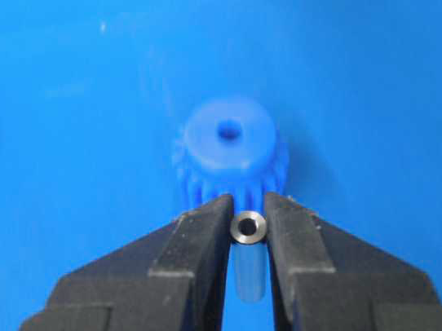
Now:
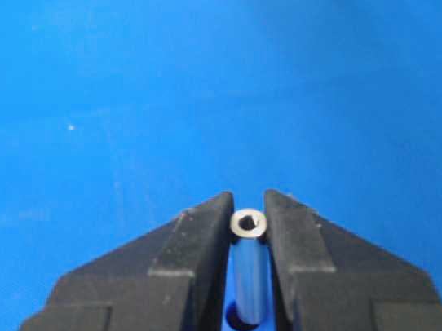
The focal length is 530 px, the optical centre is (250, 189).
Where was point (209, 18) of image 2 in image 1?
out of view
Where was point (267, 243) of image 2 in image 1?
moved
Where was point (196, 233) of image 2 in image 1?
on the gripper
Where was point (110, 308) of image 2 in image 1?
on the gripper
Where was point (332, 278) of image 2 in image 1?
on the gripper
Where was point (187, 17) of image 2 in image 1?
out of view
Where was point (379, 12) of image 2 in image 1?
out of view
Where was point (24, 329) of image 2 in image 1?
on the gripper
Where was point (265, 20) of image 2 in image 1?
out of view
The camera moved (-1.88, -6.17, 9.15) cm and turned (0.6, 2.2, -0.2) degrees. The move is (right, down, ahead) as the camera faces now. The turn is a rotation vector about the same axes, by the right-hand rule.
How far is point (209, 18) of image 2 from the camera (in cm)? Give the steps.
Match in image 1: out of view, so can't triangulate
Depth ≈ 34.4 cm
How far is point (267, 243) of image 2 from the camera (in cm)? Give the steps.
Match in image 1: it moved, so can't triangulate
Depth ≈ 14.7 cm
